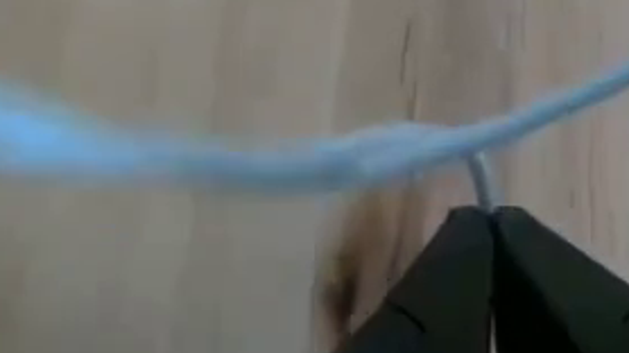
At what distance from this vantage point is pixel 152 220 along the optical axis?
113 millimetres

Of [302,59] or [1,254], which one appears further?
[302,59]

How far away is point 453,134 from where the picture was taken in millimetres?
134

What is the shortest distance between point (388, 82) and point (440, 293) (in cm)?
7.0

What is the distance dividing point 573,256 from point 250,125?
0.061m

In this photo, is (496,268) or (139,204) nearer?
(496,268)

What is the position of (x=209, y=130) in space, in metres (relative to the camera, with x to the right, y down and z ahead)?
(-0.017, -0.008, 0.121)

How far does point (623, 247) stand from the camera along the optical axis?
14.8 cm

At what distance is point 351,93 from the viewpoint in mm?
134

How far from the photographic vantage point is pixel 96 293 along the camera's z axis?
0.106 m

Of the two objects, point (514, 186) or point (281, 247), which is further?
point (514, 186)

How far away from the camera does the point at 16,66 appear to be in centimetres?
11.3

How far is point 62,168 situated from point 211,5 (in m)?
0.039

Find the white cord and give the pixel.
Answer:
(152, 152)

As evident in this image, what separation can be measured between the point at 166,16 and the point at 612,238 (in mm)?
99

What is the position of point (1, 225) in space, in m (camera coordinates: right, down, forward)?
(-0.041, 0.006, 0.104)

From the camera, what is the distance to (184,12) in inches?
4.98

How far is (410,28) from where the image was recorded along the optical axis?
0.145 meters
